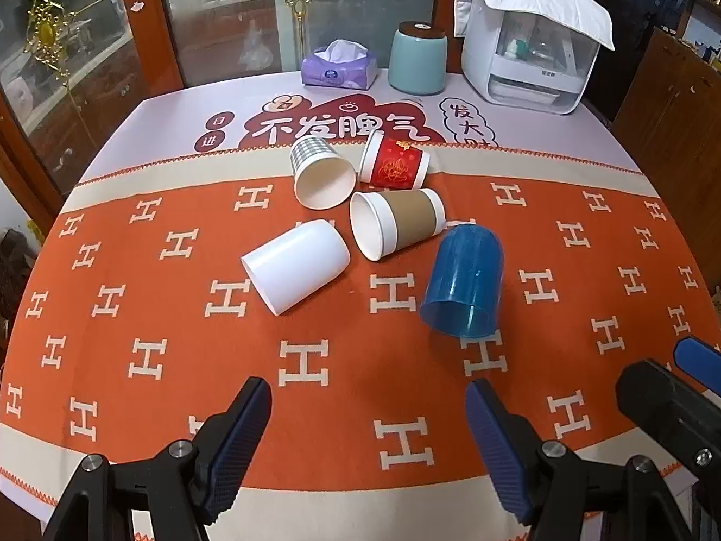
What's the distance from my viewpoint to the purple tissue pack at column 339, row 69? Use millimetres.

535 millimetres

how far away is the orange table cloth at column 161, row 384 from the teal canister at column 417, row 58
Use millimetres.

639 millimetres

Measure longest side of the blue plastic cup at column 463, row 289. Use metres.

0.114 metres

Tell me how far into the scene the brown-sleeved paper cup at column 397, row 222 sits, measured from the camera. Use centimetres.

32.1 centimetres

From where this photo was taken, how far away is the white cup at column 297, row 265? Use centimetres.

30.1 centimetres

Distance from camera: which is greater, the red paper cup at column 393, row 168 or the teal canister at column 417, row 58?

the teal canister

